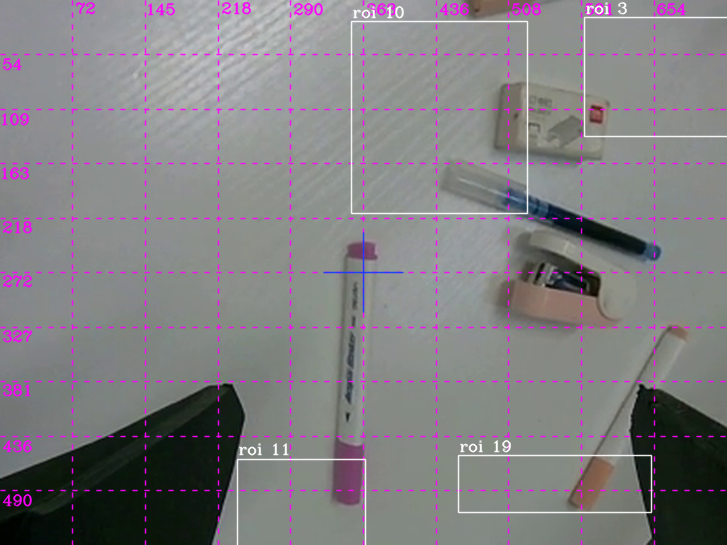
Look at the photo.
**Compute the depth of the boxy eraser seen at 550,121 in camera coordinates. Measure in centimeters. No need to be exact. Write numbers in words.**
thirty-three centimetres

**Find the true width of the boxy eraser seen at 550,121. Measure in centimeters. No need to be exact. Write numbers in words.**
three centimetres

